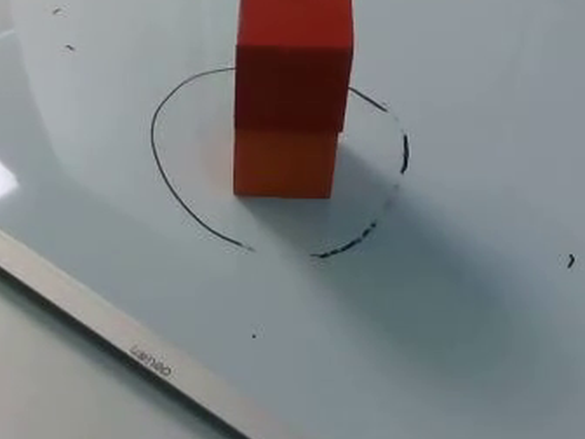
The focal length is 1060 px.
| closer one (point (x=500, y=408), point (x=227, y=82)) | point (x=500, y=408) |
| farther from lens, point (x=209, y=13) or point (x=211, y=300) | point (x=209, y=13) |
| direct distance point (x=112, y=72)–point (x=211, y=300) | 17.4cm |
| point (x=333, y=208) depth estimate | 52.6cm |
